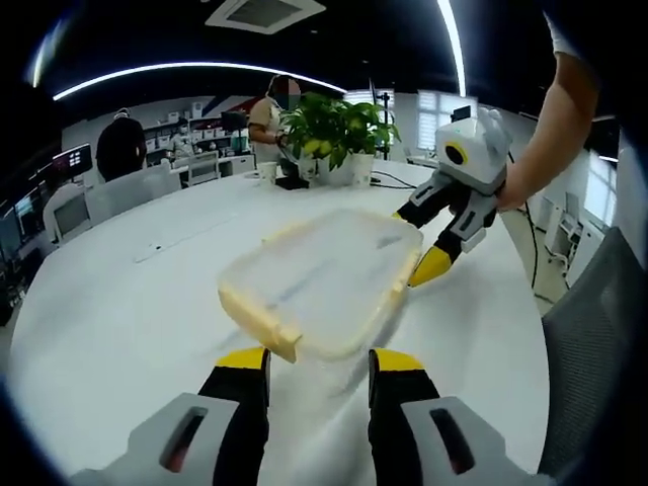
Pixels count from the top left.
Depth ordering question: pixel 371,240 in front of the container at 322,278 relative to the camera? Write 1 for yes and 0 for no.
0
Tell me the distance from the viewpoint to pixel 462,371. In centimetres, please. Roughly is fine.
~13cm.
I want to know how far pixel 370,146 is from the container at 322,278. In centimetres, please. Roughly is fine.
~61cm.
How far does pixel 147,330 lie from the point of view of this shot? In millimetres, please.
~161mm.
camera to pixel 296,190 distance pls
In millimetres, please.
~631mm.
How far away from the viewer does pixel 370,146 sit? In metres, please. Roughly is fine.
~0.61m.
